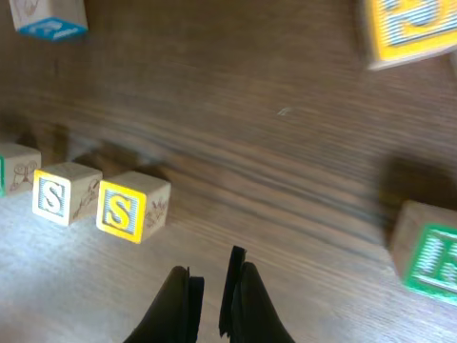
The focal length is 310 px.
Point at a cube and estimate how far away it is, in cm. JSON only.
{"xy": [66, 185], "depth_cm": 18.6}
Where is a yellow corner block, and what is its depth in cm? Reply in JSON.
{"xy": [121, 211], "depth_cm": 17.4}
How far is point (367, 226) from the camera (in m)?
0.15
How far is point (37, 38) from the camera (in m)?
0.21
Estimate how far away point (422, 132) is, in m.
0.14
